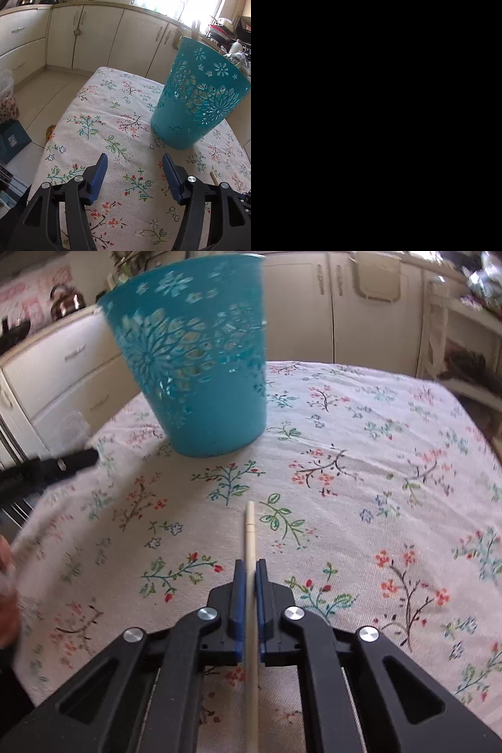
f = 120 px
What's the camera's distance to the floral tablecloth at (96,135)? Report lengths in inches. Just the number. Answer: 7
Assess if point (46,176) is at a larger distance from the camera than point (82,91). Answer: No
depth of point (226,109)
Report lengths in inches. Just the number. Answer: 4
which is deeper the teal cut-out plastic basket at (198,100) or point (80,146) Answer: point (80,146)
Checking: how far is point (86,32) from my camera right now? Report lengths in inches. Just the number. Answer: 30
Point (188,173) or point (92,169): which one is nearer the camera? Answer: point (92,169)
